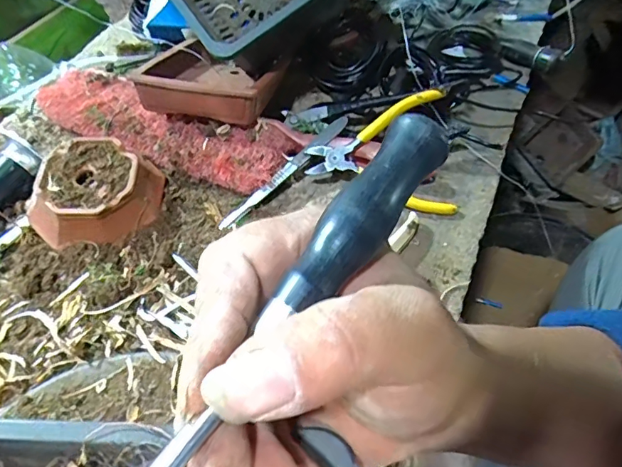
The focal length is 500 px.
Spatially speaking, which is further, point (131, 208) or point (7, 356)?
point (131, 208)

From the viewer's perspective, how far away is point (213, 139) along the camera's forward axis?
1.383ft

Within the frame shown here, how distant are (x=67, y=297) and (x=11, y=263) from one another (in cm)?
8.0

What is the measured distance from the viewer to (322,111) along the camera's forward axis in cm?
44.6

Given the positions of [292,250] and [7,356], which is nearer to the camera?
[292,250]

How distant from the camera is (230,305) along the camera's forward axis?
0.144m

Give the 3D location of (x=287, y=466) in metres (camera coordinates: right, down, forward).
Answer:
(-0.007, 0.067, 0.147)

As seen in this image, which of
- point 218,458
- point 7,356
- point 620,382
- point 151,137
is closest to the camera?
point 218,458

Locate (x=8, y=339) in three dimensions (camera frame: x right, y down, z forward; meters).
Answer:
(-0.214, 0.075, 0.357)

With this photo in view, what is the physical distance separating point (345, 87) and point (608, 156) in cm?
107.5

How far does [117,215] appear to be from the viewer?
0.388 metres

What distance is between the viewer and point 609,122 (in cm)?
125.2

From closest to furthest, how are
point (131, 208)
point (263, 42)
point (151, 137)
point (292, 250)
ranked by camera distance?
point (292, 250)
point (131, 208)
point (151, 137)
point (263, 42)

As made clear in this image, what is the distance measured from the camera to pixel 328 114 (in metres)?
0.450

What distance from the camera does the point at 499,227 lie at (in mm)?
863

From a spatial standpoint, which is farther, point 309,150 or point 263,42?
point 263,42

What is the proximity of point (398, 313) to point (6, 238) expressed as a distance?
380mm

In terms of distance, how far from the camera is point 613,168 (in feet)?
4.028

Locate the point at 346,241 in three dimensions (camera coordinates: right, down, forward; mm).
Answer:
(11, 2, 154)

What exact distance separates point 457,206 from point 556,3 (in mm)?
415

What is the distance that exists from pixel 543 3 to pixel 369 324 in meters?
0.598

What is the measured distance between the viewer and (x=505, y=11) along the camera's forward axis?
1.889 feet

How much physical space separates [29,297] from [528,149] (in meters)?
1.010
